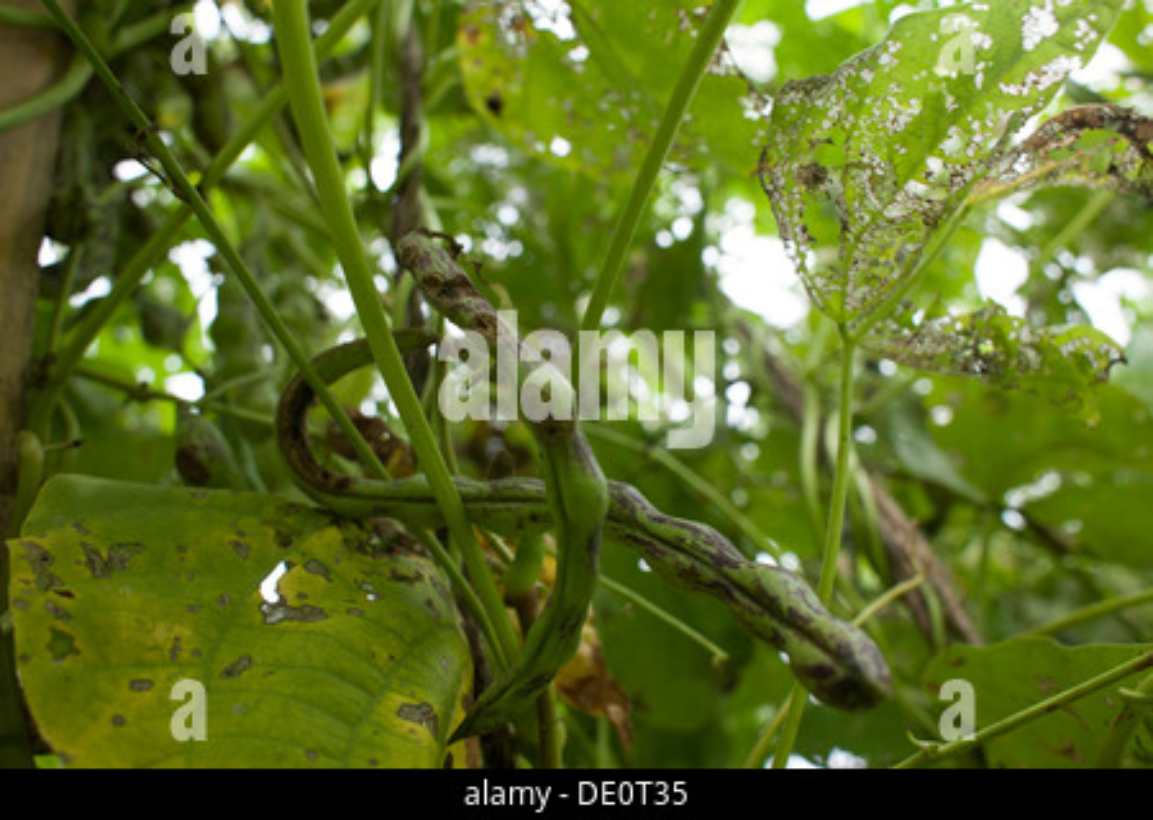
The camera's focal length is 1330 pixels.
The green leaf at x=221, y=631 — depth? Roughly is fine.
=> It's 265 mm away.
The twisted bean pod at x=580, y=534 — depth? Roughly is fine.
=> It's 241 mm away.
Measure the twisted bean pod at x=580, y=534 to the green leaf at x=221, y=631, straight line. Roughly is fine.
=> Looks like 78 mm.
